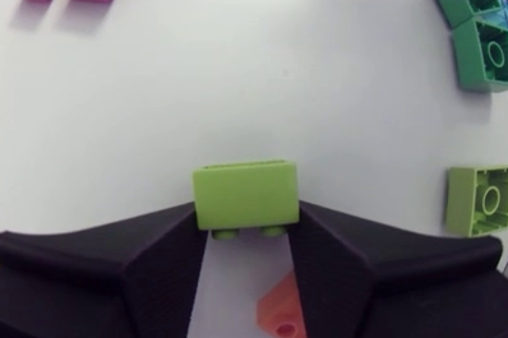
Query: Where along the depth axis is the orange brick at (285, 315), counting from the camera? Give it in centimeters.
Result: Around 9.1 centimeters
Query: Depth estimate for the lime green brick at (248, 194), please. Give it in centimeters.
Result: Around 8.5 centimeters
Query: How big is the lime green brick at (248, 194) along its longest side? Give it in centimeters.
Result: Around 3.1 centimeters
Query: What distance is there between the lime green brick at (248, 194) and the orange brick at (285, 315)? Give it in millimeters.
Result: Around 52 millimeters
